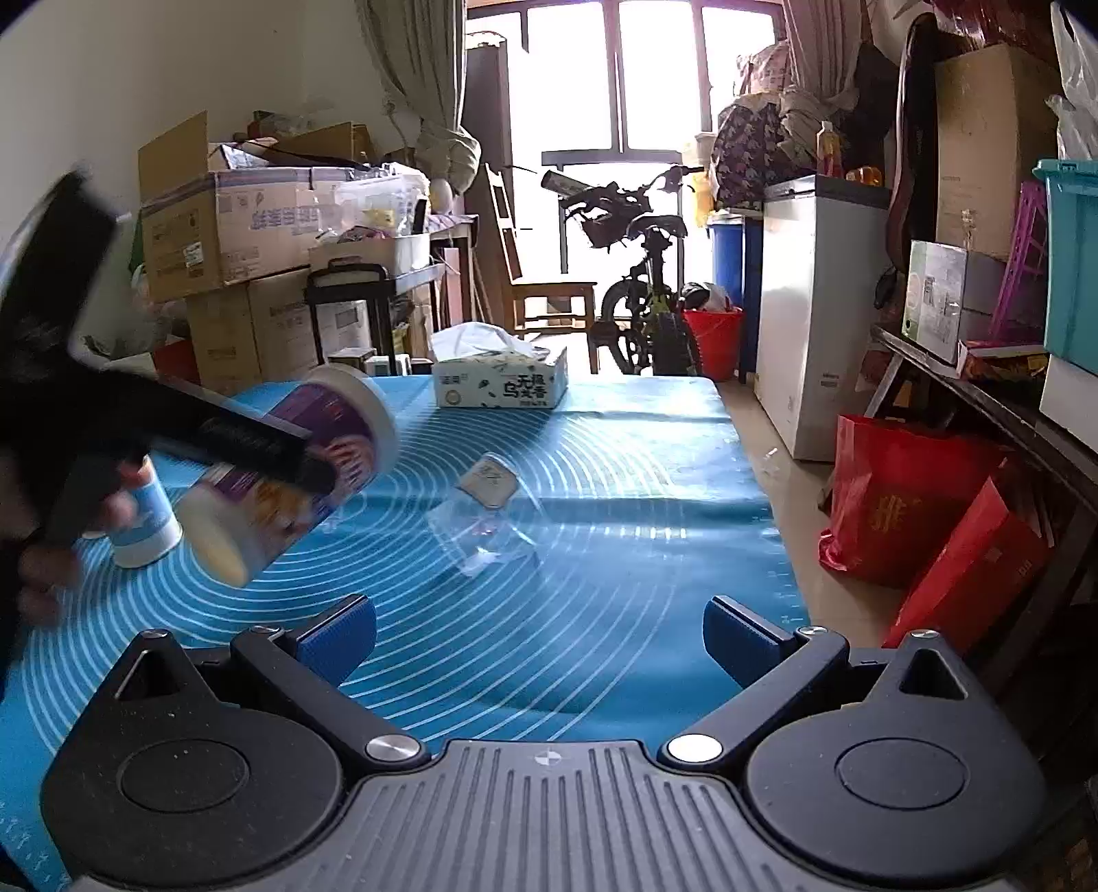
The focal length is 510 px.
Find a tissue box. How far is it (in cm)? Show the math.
Pixel: (486, 379)
Edge pixels: (498, 351), (501, 406)
Size in the image = √((501 - 498)² + (406 - 351)²) = 55 px
Physical size ≈ 5.6 cm
Depth = focal length · physical size / size in the image = 510 · 5.6 / 55 = 51.9 cm
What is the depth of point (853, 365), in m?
1.162
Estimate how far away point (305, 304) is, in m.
0.937
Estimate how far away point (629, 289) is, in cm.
156.1
